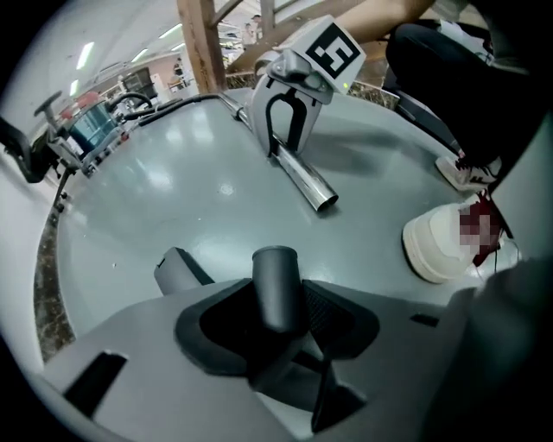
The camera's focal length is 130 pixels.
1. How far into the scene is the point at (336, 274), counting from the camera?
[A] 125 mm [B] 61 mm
A
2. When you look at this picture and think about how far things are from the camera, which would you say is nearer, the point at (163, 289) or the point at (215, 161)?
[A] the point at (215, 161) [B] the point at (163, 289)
B
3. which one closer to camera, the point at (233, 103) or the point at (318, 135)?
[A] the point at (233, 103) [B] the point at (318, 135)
B
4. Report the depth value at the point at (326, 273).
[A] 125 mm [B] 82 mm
A
